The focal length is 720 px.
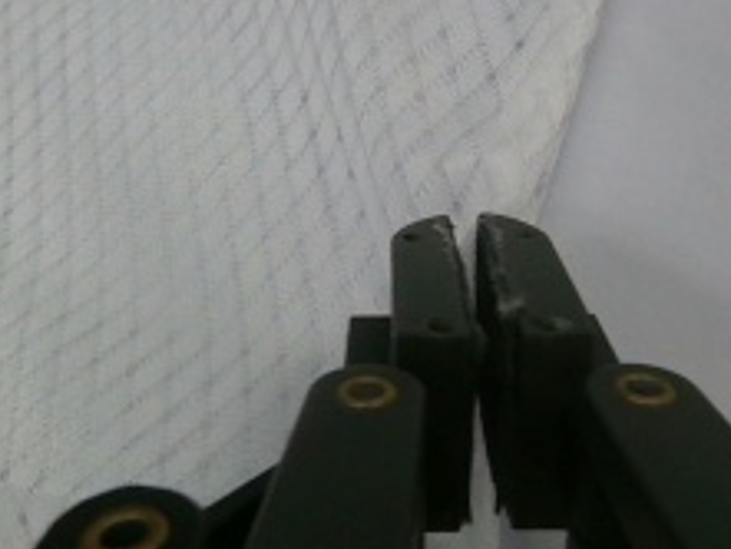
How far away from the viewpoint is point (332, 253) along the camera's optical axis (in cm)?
11.3

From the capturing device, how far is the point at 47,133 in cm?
15.2

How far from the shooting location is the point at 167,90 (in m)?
0.14

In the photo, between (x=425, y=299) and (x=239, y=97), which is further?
(x=239, y=97)

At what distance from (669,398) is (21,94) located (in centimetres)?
15.0

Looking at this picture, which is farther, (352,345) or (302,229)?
(302,229)

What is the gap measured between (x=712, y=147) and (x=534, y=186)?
3.2 centimetres

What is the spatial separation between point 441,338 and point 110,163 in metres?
0.09

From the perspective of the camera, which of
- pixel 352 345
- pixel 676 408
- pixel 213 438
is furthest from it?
pixel 213 438

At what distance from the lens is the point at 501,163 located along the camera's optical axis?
0.352 ft

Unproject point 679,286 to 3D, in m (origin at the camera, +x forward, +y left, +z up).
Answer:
(0.106, -0.048, -0.002)

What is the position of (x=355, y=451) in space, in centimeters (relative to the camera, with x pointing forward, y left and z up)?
(6.2, 0.1, -1.5)

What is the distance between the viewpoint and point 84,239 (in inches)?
5.29

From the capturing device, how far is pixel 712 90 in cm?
11.5

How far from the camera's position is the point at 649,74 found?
0.390ft

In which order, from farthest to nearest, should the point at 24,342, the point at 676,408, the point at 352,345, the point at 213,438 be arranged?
the point at 24,342
the point at 213,438
the point at 352,345
the point at 676,408

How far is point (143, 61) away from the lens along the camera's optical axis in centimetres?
15.1

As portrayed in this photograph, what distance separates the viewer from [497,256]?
8.7 cm

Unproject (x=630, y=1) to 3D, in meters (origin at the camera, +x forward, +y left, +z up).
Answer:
(0.124, -0.048, 0.049)

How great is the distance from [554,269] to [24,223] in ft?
0.34

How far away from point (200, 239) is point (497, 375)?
65 millimetres

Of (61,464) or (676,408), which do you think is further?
(61,464)

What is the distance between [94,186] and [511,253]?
0.09 meters
